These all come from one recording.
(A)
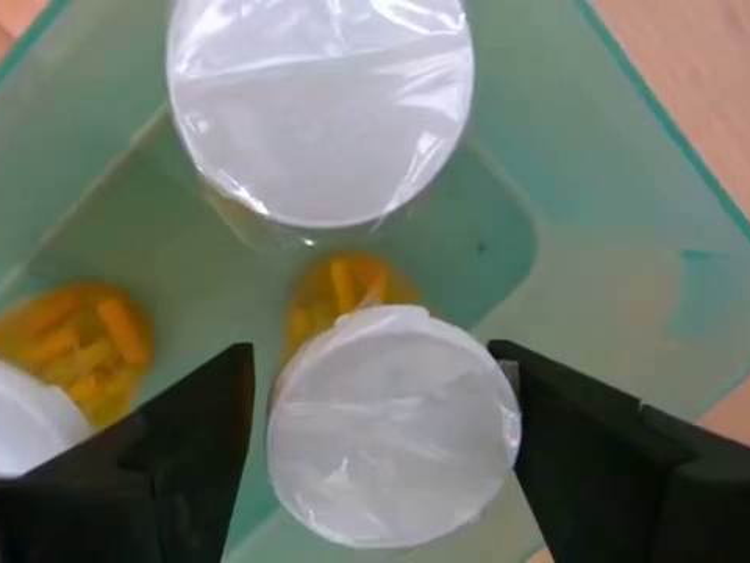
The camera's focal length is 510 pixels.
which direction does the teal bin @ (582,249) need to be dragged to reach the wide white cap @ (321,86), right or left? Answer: Left.
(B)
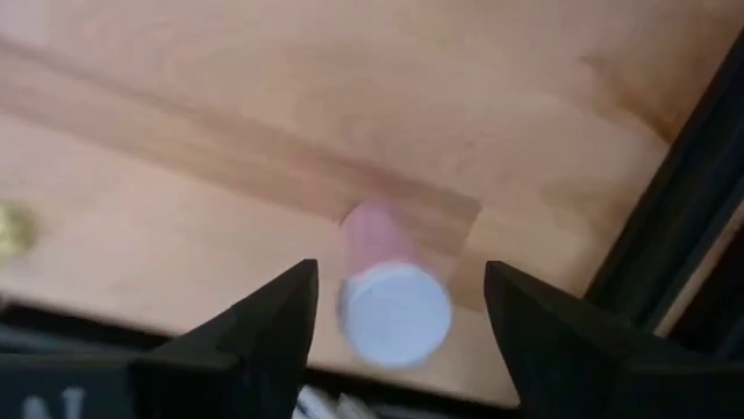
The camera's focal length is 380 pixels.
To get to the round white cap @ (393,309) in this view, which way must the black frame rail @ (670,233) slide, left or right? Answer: Left.
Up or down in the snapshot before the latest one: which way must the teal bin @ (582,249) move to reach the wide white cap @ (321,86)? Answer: Up.
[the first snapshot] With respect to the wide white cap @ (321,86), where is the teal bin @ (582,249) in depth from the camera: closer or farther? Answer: Farther.
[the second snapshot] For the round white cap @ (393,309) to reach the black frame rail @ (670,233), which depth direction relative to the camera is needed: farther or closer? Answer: Farther.
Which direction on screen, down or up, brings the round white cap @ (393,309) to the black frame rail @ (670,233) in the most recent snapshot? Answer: Up.
